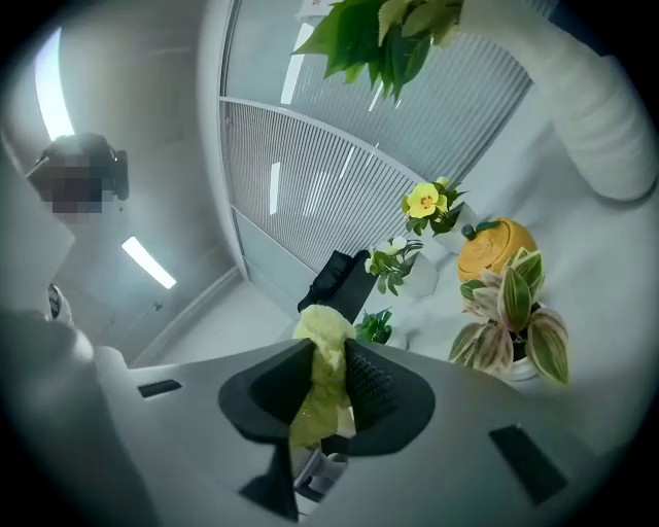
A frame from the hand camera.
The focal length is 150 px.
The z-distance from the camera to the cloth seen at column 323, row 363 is 9.8 centimetres.
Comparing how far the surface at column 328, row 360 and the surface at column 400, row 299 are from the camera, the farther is the surface at column 400, row 299.
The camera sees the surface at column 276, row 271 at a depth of 204.1 centimetres.
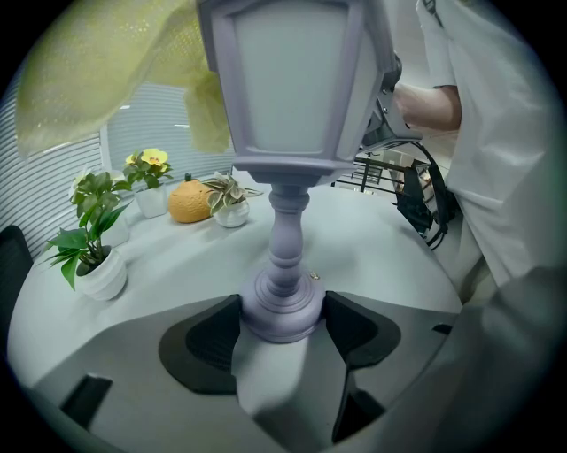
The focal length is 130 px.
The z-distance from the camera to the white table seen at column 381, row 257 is 16.4 centimetres.
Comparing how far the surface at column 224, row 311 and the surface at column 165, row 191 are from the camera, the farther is the surface at column 165, row 191.
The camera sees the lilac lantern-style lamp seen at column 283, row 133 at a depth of 3.2 centimetres.
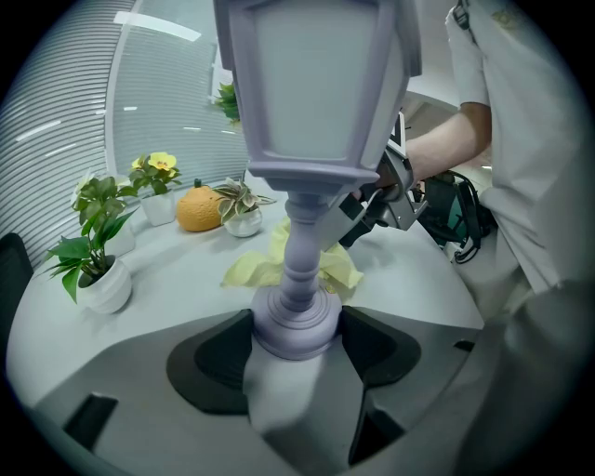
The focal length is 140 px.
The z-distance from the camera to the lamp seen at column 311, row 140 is 3.3 centimetres.
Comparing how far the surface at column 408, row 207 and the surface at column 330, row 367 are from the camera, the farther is the surface at column 408, row 207.
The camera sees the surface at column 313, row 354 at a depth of 7.9 centimetres.
